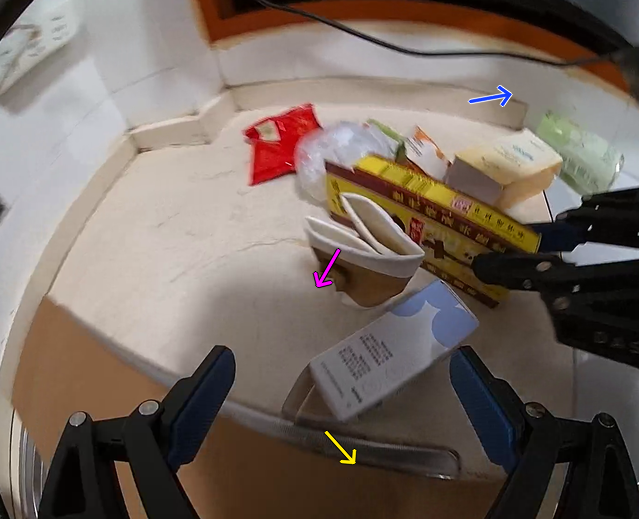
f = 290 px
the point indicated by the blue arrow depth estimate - 23.9 cm
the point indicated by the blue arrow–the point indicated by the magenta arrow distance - 30.8 cm
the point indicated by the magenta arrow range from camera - 19.3 cm
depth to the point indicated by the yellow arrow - 12.2 cm
